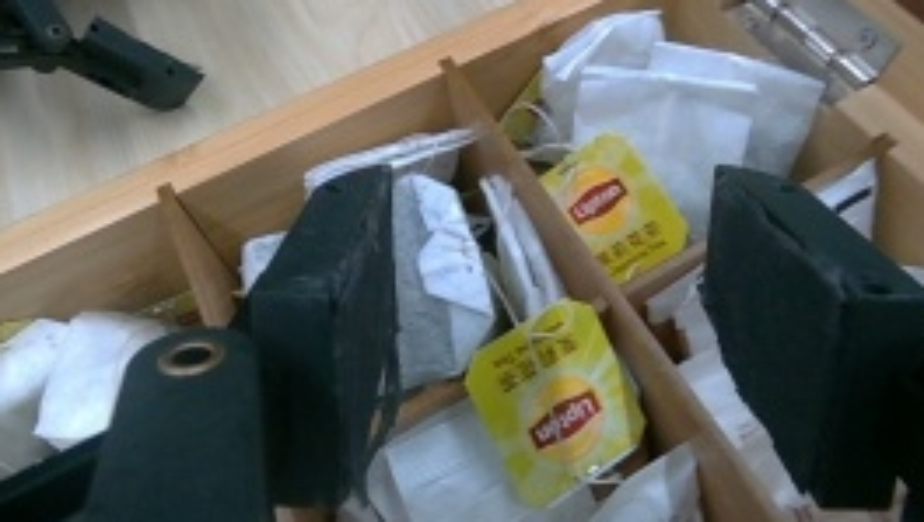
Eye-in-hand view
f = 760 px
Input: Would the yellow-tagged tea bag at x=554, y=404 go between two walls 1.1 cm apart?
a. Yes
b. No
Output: b. No
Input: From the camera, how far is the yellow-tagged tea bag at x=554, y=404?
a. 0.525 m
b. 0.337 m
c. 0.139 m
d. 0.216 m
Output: c. 0.139 m
